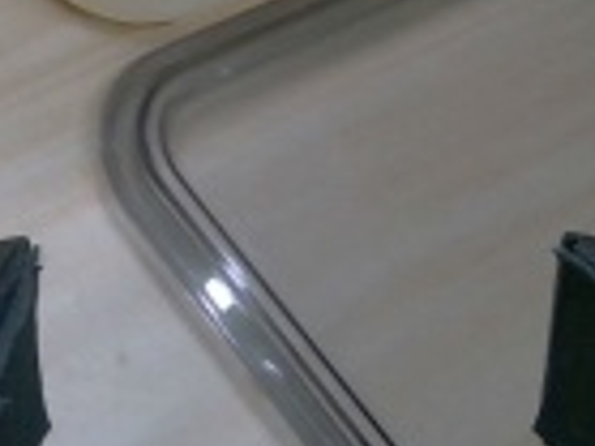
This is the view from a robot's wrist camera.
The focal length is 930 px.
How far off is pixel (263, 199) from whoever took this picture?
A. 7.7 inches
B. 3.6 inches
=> A.
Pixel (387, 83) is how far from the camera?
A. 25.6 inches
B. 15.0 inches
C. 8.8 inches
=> C.
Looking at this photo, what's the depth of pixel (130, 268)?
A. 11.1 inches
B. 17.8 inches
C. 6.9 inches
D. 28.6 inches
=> C.
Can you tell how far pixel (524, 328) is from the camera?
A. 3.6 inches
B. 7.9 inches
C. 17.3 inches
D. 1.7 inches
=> B.
